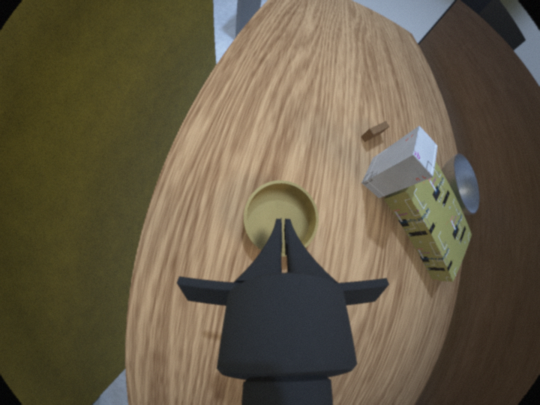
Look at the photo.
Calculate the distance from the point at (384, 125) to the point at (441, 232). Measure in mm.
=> 195
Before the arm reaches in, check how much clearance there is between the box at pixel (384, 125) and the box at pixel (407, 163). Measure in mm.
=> 29
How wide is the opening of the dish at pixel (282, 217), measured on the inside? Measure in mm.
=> 78
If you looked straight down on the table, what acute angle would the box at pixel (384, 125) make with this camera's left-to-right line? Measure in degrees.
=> 31
